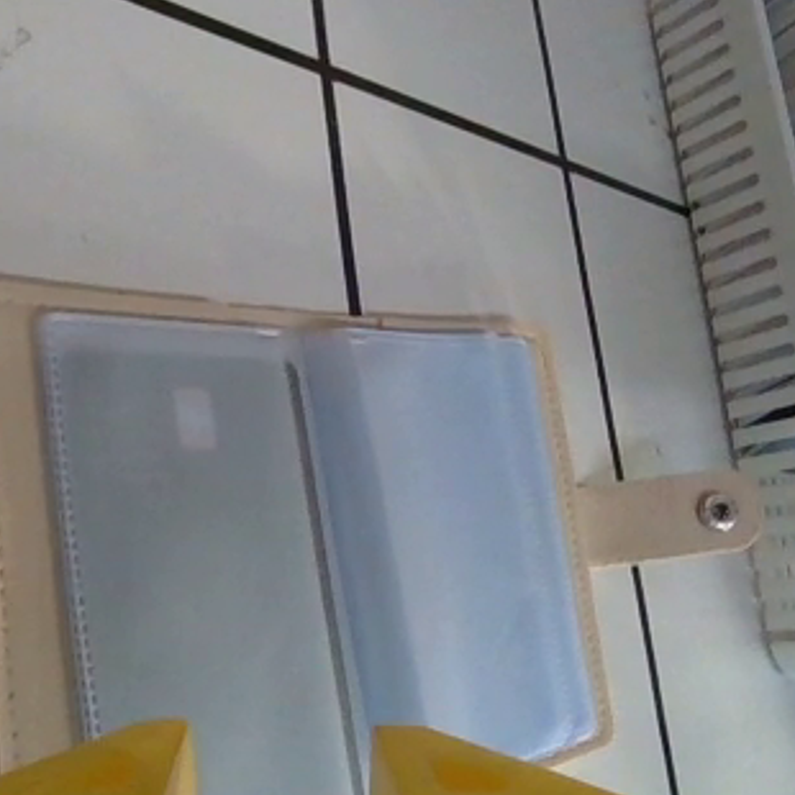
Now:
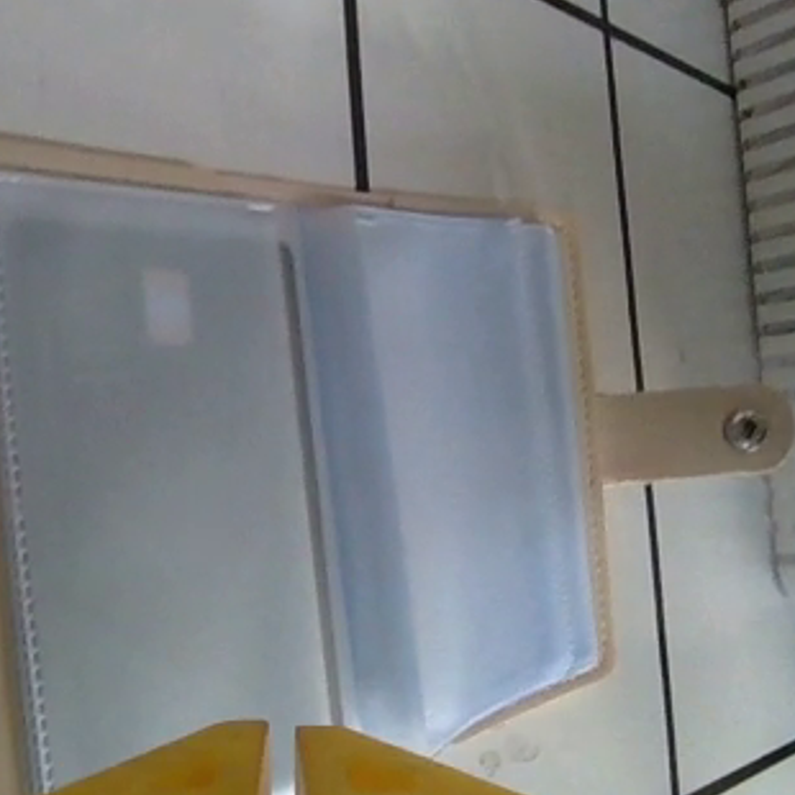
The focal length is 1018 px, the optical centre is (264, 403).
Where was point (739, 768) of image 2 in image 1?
out of view
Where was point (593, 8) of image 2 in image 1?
[551, 148]
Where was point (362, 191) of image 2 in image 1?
[355, 315]
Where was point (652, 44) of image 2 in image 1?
[608, 175]
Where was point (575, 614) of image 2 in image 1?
[571, 684]
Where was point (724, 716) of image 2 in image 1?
[729, 787]
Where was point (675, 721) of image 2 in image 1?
[680, 791]
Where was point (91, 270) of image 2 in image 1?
[130, 389]
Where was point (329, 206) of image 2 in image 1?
[327, 329]
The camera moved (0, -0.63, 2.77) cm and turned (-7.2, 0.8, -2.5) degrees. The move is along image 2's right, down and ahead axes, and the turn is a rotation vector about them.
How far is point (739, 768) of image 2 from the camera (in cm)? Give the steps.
In image 1: out of view, so can't triangulate
Estimated depth: about 27.2 cm
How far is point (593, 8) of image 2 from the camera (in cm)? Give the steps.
In image 1: (551, 148)
Lens distortion: small
Without the rotation = (551, 148) rotated by (7.2, -0.8, 2.5) degrees = (561, 21)
Shift in x = 561 - 593 = -32 px
Pixels from centre = 561 - 264 = 297 px
Depth = (focal length * move right - pixels from centre * move ahead) / shift = (1018 * 0 - 297 * 2.77) / (-32) = (0 - 822.69) / (-32) = -822.69 / (-32) = 25.7 cm
